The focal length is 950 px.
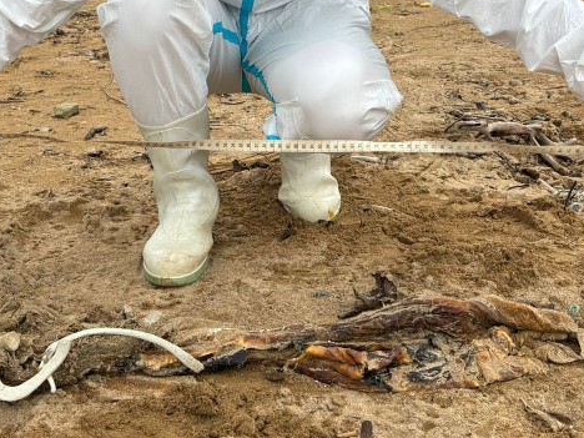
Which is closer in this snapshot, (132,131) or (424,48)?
(132,131)

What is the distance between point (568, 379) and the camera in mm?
1882

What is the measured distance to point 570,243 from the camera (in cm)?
246

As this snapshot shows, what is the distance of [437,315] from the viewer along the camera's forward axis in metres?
1.99

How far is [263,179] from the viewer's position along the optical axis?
2.97 meters

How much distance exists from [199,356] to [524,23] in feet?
3.17

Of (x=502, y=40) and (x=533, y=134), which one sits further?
(x=533, y=134)

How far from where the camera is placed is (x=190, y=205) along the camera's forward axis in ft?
7.85

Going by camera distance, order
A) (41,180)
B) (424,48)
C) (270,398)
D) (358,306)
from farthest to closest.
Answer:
(424,48) > (41,180) > (358,306) > (270,398)

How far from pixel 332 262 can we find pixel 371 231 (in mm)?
210

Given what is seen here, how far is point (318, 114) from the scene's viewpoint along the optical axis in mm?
2332

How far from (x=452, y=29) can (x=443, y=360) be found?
10.6 ft

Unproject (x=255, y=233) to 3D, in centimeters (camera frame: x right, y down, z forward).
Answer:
(-10, 4, 261)

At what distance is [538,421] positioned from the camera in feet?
5.80

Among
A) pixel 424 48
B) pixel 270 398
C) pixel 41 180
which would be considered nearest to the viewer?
pixel 270 398

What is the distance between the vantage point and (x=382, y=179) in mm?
2909

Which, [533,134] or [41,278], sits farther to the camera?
[533,134]

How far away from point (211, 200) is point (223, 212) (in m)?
0.30

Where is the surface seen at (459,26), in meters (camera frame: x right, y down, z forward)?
(0.86, -0.99, 4.92)

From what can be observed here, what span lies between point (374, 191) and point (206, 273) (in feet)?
2.21

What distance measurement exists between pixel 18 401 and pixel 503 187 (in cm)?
157

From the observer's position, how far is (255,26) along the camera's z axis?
2.46m

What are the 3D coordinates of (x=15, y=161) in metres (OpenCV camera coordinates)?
(-0.94, -0.19, 3.18)
